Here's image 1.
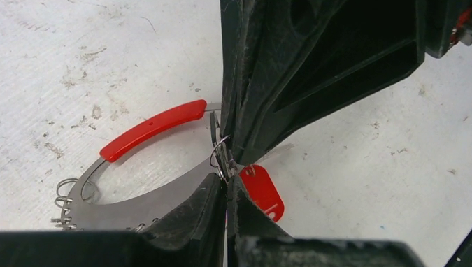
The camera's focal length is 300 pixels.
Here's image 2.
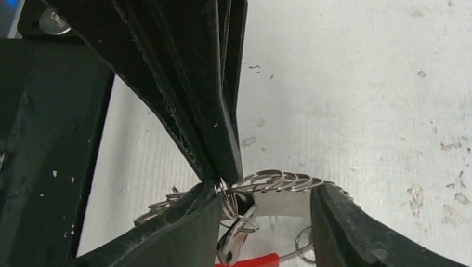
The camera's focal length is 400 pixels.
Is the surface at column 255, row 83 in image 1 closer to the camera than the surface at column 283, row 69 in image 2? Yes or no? yes
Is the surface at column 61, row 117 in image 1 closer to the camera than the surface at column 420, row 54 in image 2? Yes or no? yes
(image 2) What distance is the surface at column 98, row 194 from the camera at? approx. 28.7cm
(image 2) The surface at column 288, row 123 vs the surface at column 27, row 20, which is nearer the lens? the surface at column 288, row 123
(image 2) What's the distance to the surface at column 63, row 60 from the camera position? approx. 33.1cm
